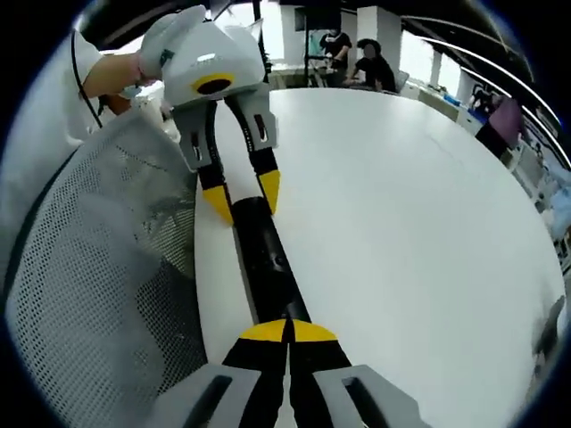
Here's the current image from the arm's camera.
[INFO] front-most of the spot at pixel x=256, y=187, the remote seen at x=266, y=267: remote seen at x=266, y=267
[INFO] closer to viewer the spot at pixel x=421, y=178 vs the spot at pixel x=283, y=142: spot at pixel x=421, y=178
[INFO] lens-to-spot at pixel x=430, y=234 distance (millimetres): 182
[INFO] the spot at pixel x=280, y=192 vs the spot at pixel x=312, y=256 farther: spot at pixel x=280, y=192
[INFO] line length the remote seen at x=266, y=267 to the spot at pixel x=280, y=192 (millimetres): 108
[INFO] measured depth of the spot at pixel x=303, y=170 (millimetres): 256
[INFO] the spot at pixel x=421, y=178 to the spot at pixel x=283, y=142 dist (millimetres): 249
[INFO] spatial distance the spot at pixel x=430, y=234 to the spot at pixel x=312, y=256 (millimetres): 153
